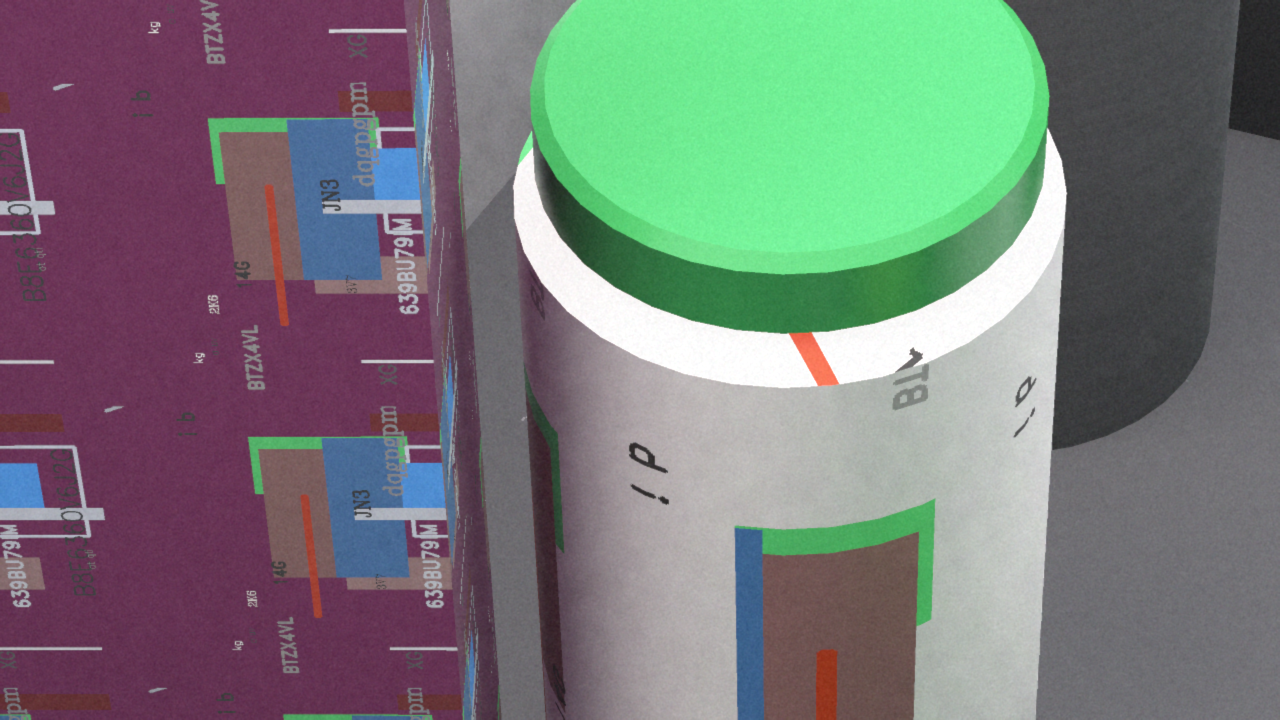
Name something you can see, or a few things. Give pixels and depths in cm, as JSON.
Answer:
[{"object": "jar", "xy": [790, 358], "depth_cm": 59.5}]

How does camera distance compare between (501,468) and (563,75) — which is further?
(501,468)

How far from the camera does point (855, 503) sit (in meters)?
0.613

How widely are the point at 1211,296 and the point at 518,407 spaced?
0.397 feet

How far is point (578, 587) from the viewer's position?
64.7 cm

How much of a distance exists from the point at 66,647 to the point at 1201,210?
0.221 metres

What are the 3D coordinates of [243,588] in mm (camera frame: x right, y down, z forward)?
(-54, 31, 616)

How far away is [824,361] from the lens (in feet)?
1.953

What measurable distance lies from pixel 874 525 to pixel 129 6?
0.137 metres

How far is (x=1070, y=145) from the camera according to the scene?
0.714m

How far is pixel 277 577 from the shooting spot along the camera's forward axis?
0.614m

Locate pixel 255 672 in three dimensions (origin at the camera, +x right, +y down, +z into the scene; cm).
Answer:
(-5.4, 4.4, 62.9)

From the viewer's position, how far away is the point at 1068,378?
752 millimetres

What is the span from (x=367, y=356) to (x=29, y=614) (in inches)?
2.81

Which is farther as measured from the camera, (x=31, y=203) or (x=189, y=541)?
(x=189, y=541)

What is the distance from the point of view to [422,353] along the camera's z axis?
0.583 m

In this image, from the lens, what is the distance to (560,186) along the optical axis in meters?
0.598

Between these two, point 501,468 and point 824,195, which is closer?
point 824,195
